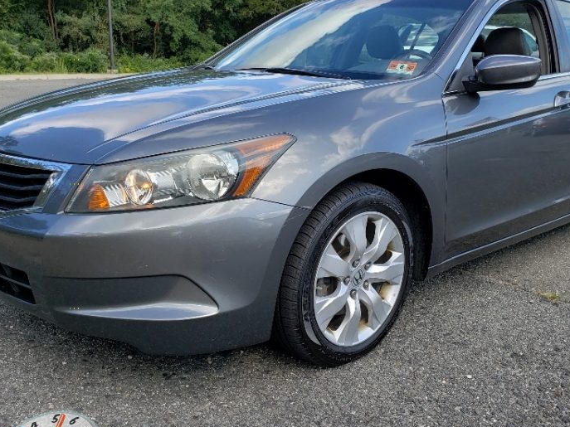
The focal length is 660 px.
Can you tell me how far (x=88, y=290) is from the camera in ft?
7.03

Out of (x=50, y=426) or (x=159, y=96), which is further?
(x=159, y=96)

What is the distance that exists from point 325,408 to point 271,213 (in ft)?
2.30

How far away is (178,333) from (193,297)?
134 mm

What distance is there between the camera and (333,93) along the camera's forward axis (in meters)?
2.53

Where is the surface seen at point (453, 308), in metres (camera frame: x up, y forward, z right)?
(-0.45, 3.11, 0.80)

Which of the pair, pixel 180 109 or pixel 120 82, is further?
pixel 120 82

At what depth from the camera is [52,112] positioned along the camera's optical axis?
2.63 m

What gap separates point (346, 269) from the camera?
8.10ft

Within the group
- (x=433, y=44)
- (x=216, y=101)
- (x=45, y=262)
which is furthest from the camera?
(x=433, y=44)

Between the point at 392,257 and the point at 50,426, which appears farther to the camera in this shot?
the point at 392,257

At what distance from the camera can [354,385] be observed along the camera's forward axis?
7.97 feet

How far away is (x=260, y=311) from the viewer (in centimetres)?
227

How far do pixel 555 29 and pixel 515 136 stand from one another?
91cm

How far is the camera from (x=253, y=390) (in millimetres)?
2398

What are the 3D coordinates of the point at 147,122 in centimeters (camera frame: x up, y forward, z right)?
(32, 232, -48)

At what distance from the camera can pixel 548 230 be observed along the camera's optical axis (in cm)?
357

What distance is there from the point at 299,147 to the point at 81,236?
0.78 meters

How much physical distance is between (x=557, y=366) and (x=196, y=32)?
37884 mm

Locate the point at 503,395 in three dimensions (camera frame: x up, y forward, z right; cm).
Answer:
(-65, 235, 78)

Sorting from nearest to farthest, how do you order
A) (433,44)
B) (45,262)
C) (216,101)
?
(45,262) → (216,101) → (433,44)

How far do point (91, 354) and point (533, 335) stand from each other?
1837 mm

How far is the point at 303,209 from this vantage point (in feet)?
7.41
